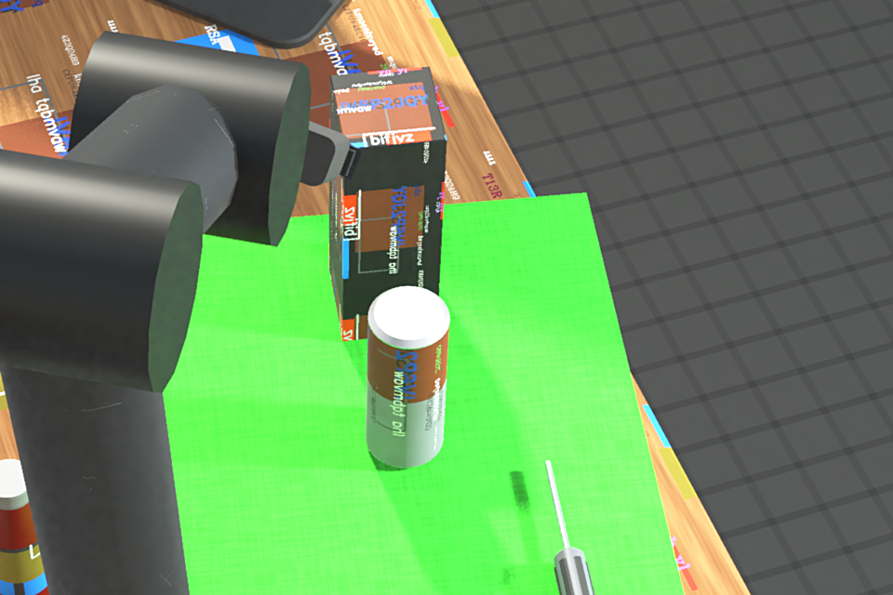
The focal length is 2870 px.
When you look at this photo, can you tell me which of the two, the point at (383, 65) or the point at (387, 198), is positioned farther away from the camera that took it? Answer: The point at (383, 65).
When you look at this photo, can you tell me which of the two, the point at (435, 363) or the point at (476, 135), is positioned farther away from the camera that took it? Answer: The point at (476, 135).
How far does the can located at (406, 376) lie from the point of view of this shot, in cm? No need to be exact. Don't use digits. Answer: One hundred eighty-seven centimetres.
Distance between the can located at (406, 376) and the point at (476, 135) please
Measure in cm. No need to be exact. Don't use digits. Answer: Thirty-four centimetres.
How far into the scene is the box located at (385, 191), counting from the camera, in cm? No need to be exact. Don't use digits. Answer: One hundred ninety-one centimetres.
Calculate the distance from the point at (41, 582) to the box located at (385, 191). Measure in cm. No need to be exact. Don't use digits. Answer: Thirty-four centimetres.
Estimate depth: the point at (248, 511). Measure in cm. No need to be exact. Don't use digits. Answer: One hundred ninety-two centimetres.
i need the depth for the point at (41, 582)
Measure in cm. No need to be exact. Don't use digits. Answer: One hundred eighty-five centimetres.
